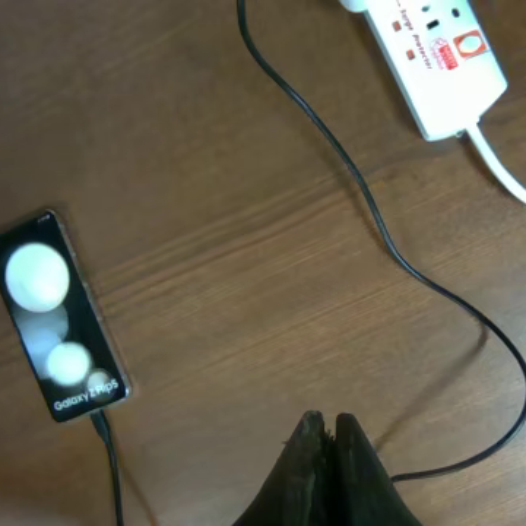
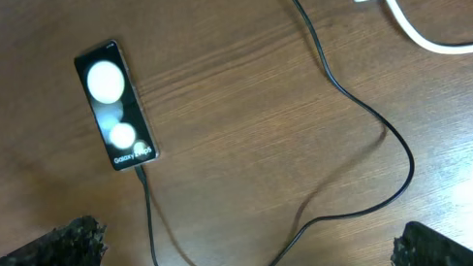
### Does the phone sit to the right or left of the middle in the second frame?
left

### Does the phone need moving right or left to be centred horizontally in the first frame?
right

